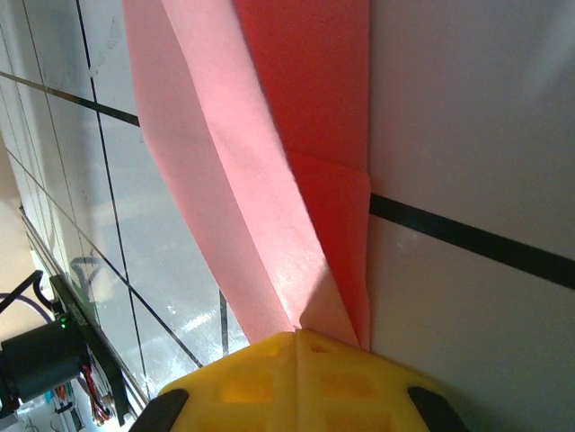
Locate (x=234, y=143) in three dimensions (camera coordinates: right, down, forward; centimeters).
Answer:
(-1.3, -1.9, 8.7)

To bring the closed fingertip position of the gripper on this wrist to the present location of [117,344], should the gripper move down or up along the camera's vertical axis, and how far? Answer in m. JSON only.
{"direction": "down", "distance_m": 0.064}

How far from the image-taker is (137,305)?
0.673 feet

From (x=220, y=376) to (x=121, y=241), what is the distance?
0.148 meters

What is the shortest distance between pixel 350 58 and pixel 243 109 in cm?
2.9

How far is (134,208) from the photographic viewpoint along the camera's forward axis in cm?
16.3

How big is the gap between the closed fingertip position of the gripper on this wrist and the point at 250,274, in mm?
24

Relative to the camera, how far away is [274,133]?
75 millimetres

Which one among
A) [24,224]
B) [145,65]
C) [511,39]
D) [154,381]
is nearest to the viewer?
[511,39]

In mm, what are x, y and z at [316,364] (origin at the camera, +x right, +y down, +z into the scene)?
(6, 29, 71)

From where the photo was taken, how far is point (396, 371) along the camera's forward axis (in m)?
0.068

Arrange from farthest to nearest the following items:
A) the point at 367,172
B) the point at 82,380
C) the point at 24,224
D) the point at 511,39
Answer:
the point at 24,224 > the point at 82,380 > the point at 367,172 > the point at 511,39

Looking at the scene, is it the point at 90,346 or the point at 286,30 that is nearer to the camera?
the point at 286,30

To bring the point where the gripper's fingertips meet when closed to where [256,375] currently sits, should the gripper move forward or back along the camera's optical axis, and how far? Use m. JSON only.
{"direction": "back", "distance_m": 0.023}

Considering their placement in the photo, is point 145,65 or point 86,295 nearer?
point 145,65

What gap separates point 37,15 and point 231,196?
0.629 feet

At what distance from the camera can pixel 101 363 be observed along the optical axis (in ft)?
1.012

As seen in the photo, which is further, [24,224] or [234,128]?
[24,224]

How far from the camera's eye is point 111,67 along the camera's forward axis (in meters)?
0.139

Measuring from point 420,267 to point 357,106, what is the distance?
0.099 ft

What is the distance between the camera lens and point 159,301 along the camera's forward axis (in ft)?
0.568

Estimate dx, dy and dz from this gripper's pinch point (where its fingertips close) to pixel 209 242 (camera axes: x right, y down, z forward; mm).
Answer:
(-27, -27, 21)

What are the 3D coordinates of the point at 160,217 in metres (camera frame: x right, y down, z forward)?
(-0.051, -0.001, 0.144)

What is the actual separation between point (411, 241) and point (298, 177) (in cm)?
2.6

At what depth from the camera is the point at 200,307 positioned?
0.454 feet

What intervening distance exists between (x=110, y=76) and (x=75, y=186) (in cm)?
12.6

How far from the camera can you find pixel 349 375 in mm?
70
